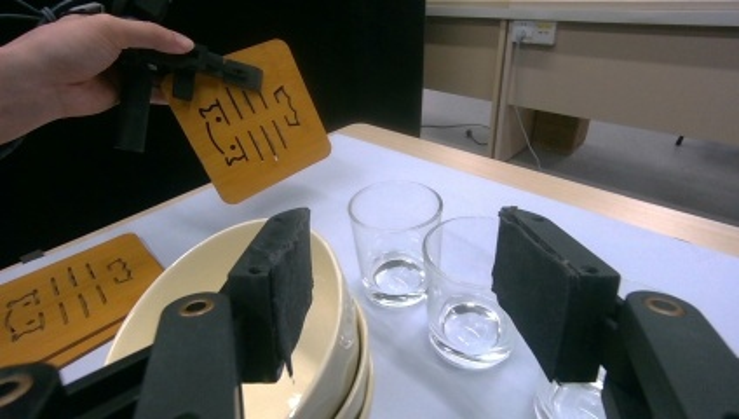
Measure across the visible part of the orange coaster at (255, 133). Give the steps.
Real size ≈ 13.9 cm
Opposite edges: (192, 144), (306, 88)
Size in the image = √((306 − 192)² + (144 − 88)²) = 127 px
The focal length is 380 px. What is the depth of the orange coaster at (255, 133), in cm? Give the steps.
Depth = focal length × real size / size in the image = 380 × 13.9 / 127 = 41.6 cm
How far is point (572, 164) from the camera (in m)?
1.891
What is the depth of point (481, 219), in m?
0.268
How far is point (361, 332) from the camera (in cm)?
18.4
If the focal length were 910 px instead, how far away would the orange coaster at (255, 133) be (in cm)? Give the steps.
Depth = focal length × real size / size in the image = 910 × 13.9 / 127 = 99.6 cm
